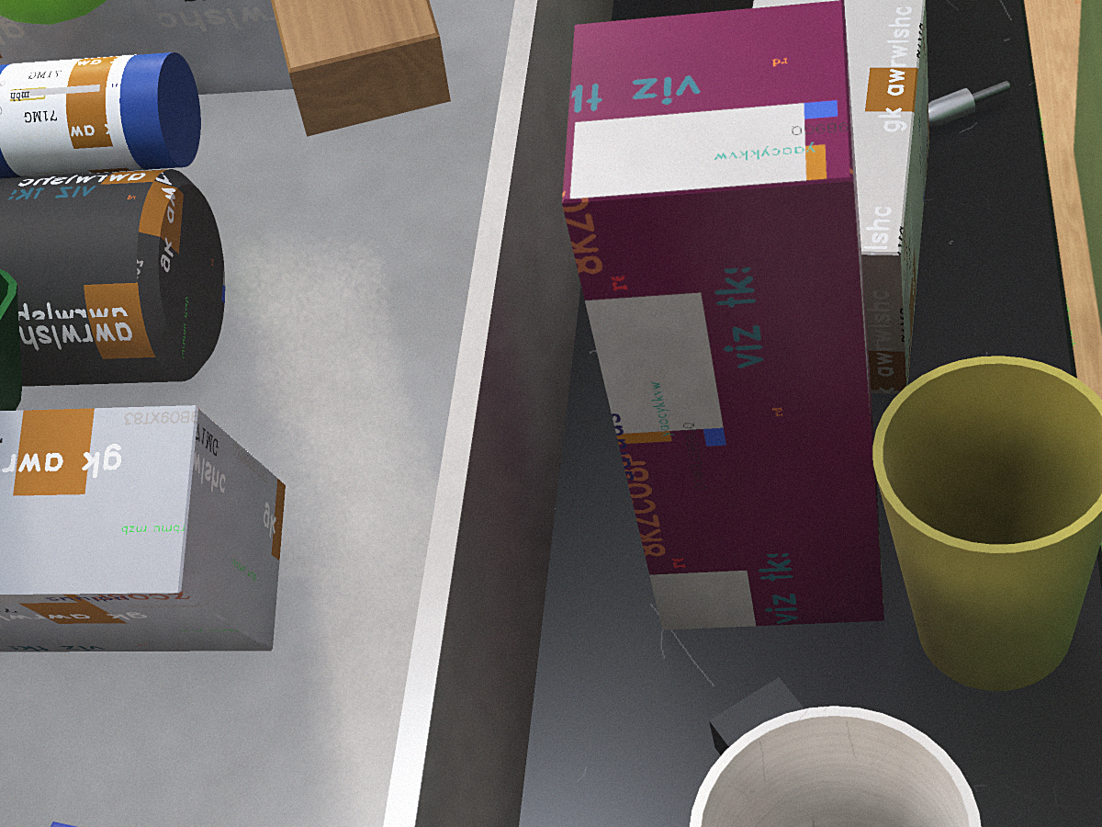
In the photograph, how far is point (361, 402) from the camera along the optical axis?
2.539ft

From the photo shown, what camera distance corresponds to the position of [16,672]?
72.3cm

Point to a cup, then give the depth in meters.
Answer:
(994, 487), 0.654 meters

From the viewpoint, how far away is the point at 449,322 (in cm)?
79.2

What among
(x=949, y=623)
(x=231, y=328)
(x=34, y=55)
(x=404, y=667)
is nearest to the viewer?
(x=949, y=623)

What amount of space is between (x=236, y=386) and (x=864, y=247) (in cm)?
26.2

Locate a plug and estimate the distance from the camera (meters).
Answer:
(961, 104), 0.809 meters

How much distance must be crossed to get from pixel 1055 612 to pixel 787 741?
0.11 metres

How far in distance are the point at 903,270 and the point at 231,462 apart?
24.0cm

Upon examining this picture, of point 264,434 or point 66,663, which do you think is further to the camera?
point 264,434

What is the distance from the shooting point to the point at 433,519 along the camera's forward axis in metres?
0.59

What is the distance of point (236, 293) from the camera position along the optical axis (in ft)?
2.69

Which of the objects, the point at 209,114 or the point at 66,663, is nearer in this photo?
the point at 66,663

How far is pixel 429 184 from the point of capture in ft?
2.76

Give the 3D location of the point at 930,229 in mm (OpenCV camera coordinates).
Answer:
(150, -73, 783)

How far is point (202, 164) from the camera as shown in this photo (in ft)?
2.87

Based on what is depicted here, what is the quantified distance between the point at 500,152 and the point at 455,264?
0.14 m

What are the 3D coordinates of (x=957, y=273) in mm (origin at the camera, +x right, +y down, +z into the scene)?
(157, -54, 767)

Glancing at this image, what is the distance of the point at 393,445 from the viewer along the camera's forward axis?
758mm
